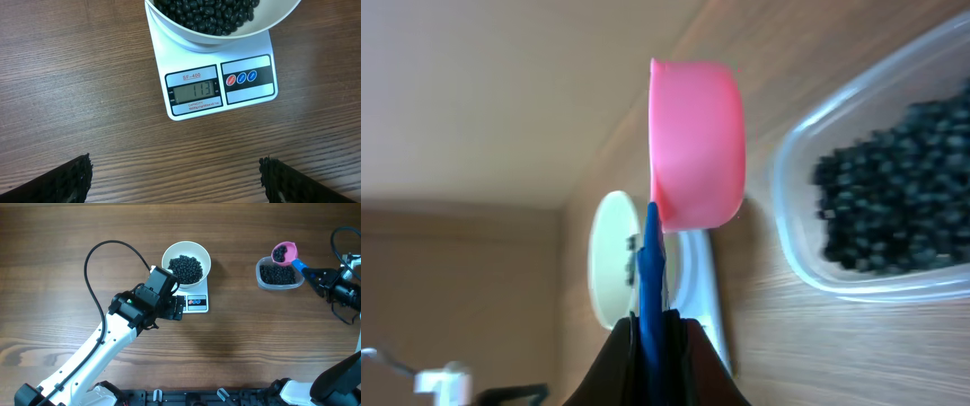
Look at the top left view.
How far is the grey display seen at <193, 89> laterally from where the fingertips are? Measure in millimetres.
Right 17 millimetres
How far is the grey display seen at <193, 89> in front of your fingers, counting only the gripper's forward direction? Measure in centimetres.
14.7 centimetres
